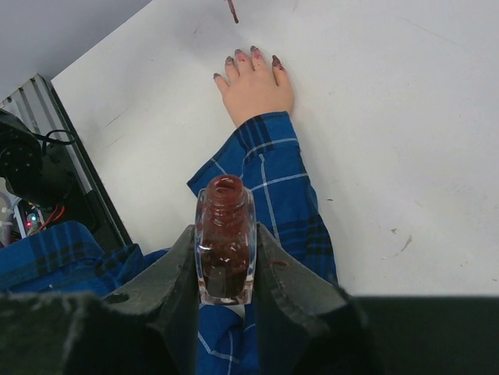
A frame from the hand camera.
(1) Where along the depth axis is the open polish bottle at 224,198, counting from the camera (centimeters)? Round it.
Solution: 12 cm from the camera.
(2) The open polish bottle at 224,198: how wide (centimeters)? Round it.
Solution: 2 cm wide.
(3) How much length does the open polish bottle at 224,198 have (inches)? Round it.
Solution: 2 in end to end.
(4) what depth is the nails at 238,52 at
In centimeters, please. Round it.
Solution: Approximately 47 cm.
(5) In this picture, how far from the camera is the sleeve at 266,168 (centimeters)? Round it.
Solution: About 34 cm from the camera.
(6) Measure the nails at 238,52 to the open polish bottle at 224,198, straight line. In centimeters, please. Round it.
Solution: Looks like 40 cm.
